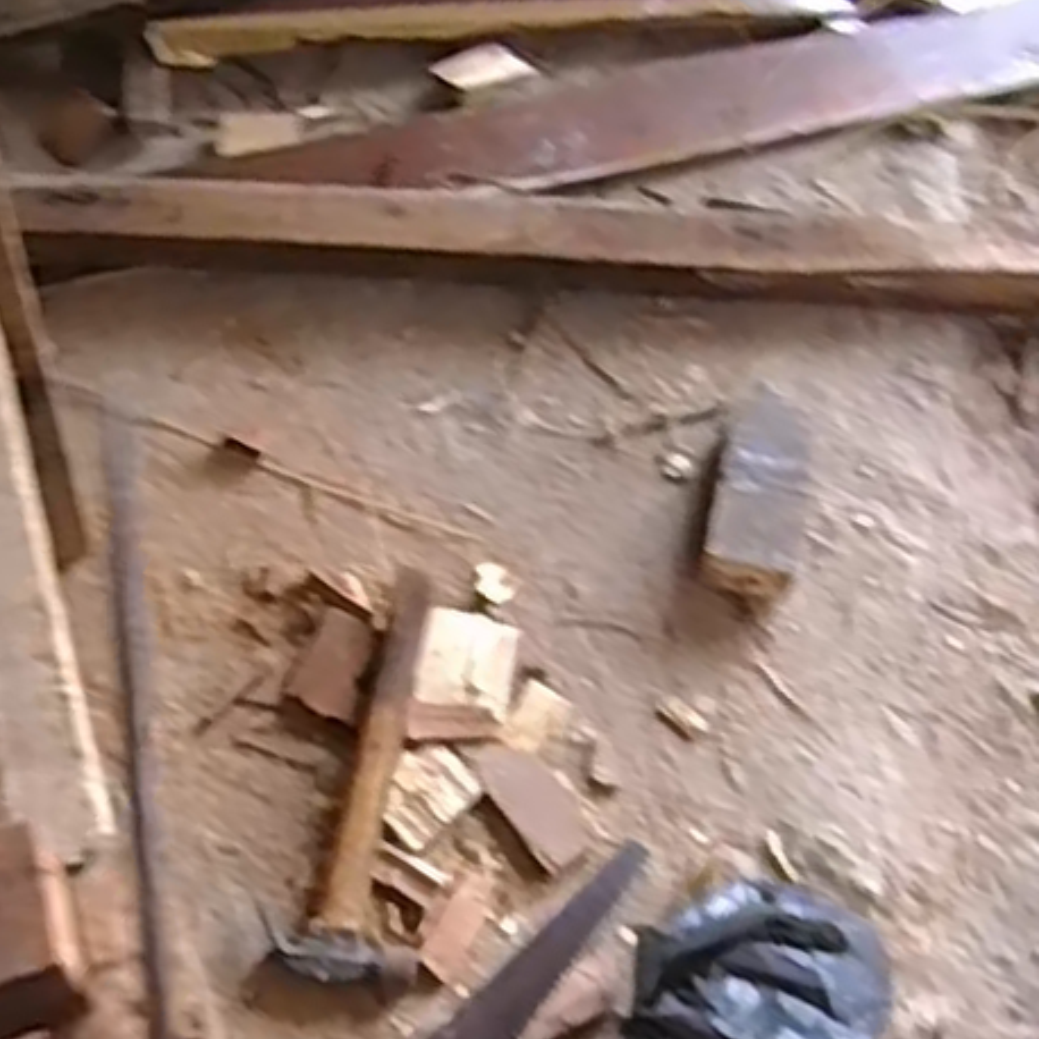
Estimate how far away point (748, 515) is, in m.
0.903
